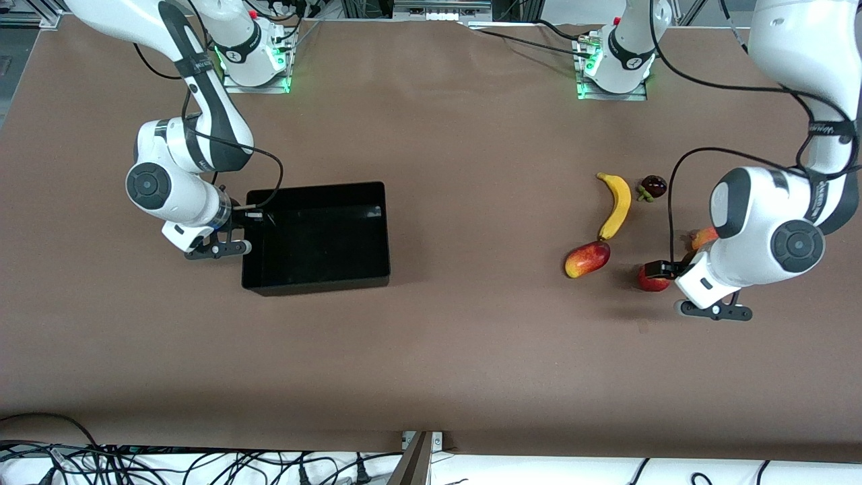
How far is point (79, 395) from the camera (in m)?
0.997
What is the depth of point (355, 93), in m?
1.257
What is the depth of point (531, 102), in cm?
124.3
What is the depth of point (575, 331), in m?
1.041
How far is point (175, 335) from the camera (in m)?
1.036
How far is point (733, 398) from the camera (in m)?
0.996
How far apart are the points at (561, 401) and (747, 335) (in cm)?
48.1
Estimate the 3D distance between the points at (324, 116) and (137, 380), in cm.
80.0
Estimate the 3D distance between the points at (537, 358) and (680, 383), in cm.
33.0
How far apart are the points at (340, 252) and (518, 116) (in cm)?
61.8
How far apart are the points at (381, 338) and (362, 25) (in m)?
0.939
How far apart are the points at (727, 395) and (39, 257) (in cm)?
168.6
